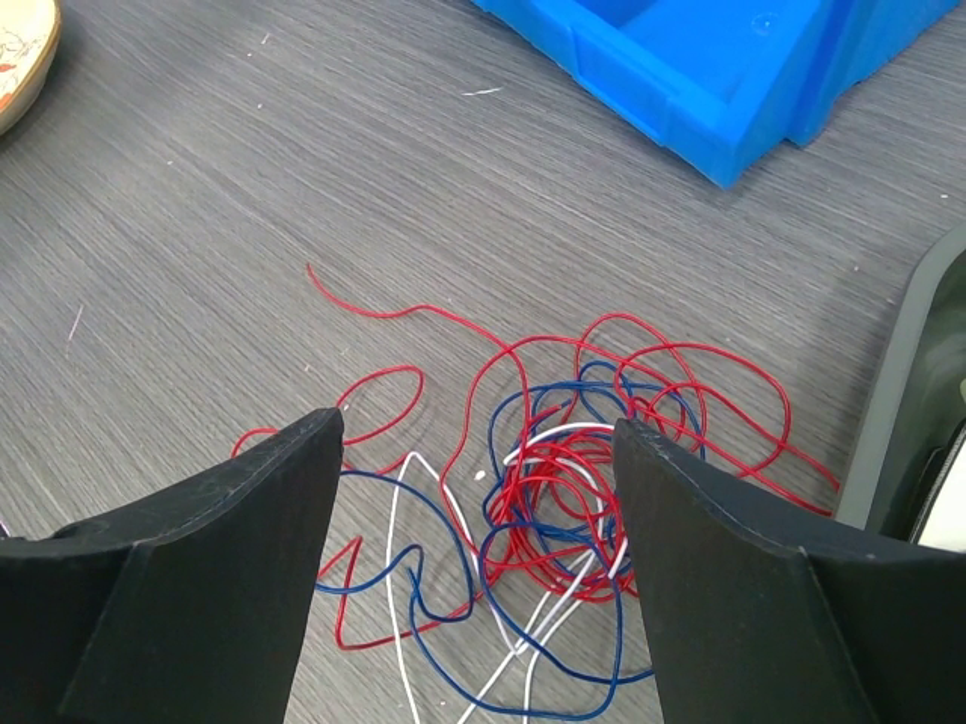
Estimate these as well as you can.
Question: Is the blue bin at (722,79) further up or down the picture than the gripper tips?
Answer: up

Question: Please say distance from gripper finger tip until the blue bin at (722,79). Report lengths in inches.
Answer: 11.4 inches

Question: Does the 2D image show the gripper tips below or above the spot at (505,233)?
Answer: below

